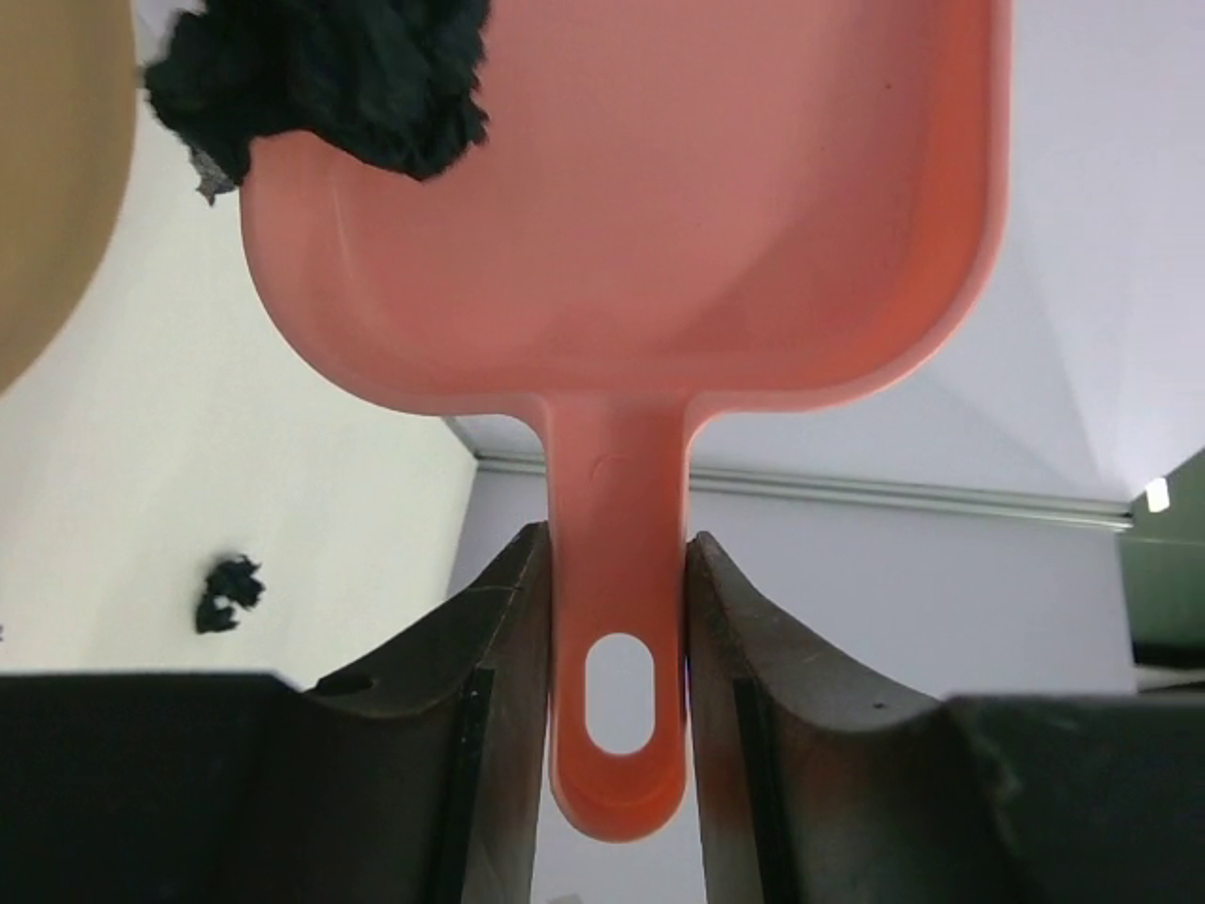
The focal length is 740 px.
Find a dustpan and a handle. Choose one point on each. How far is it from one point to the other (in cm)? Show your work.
Dustpan: pixel (725, 206), depth ≈ 15.0 cm
Handle: pixel (616, 456), depth ≈ 13.2 cm
Offset across the image ≈ 5.6 cm
Depth offset = 15.0 - 13.2 = 1.8 cm
Distance = sqrt(offset across the image^2 + depth offset^2) = sqrt(5.6^2 + 1.8^2) = 5.9 cm
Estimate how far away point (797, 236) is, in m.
0.149
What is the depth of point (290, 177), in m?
0.141
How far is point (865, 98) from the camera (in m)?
0.147
